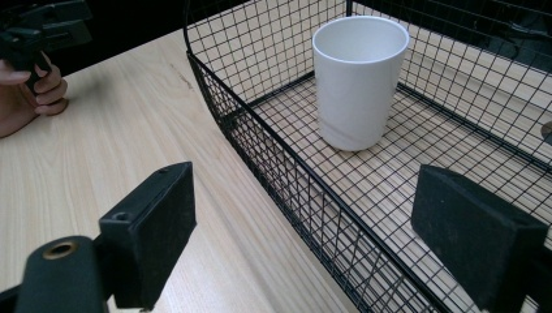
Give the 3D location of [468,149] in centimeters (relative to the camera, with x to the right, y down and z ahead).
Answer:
(18.8, -0.7, 27.5)

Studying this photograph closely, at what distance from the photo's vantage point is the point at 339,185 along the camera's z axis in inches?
10.51

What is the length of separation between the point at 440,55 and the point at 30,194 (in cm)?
52.5

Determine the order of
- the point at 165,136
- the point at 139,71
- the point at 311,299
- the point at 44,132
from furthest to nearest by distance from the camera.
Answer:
the point at 139,71
the point at 44,132
the point at 165,136
the point at 311,299

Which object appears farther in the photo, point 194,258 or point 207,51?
point 207,51

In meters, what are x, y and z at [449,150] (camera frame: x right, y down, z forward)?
(0.171, -0.006, 0.276)

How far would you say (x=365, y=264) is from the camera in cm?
21.9

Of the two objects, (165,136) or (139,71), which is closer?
(165,136)

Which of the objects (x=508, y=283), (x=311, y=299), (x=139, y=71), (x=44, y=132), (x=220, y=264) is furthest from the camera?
(x=139, y=71)

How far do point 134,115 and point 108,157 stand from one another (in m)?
0.073

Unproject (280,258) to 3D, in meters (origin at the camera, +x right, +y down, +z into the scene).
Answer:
(0.004, 0.083, 0.230)

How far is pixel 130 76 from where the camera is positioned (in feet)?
1.480

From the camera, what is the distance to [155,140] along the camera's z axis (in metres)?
0.344

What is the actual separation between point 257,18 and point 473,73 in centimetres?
36.2

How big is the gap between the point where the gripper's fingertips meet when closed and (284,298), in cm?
14.0

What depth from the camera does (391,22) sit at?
0.752ft

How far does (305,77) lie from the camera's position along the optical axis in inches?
14.86

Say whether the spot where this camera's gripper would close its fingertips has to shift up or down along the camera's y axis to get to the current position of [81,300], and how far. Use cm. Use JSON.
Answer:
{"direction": "down", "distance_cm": 1.6}

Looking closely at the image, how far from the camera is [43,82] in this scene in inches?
14.58

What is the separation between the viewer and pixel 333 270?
21.2 centimetres

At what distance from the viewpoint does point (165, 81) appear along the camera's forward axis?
42.6cm

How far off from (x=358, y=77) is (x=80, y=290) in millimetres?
202

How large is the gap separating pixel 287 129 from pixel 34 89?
13.49 inches

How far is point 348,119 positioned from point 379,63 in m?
0.056

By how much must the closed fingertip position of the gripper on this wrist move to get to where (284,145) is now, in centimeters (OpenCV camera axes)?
(-0.4, -1.3, 5.6)

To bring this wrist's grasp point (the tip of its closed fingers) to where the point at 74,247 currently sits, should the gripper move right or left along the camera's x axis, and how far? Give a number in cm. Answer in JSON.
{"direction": "left", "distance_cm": 5.0}
